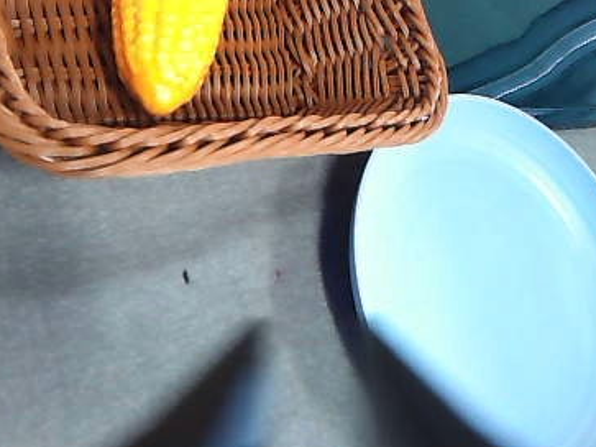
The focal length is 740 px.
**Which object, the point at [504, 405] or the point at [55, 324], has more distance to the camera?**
the point at [504, 405]

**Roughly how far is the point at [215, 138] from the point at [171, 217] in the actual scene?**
66 millimeters

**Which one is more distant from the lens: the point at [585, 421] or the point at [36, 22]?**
the point at [585, 421]

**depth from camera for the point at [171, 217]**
304 millimeters

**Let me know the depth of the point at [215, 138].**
249 millimeters

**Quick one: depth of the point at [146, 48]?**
268 millimeters

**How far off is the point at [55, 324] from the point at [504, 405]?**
214 millimeters

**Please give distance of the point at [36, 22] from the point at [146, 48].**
52 millimeters

